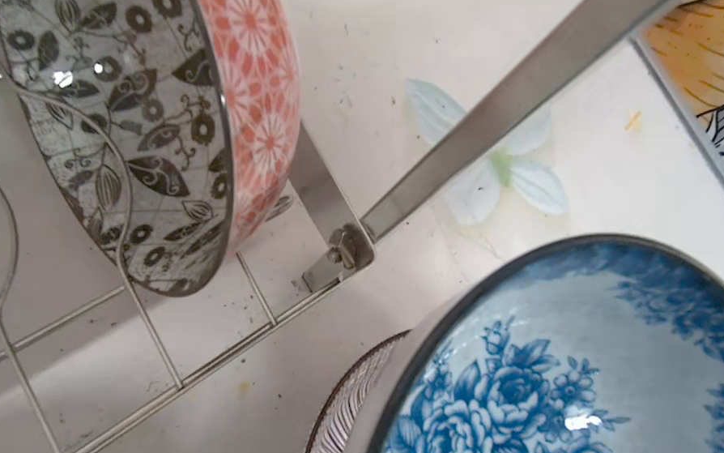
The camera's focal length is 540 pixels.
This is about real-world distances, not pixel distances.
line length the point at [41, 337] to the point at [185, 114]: 95 millimeters
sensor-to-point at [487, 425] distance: 152 millimeters
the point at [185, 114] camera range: 202 millimeters
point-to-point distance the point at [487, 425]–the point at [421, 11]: 247 millimeters
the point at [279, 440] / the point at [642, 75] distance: 346 millimeters
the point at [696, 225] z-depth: 373 millimeters
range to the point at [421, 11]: 330 millimeters
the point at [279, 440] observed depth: 224 millimeters
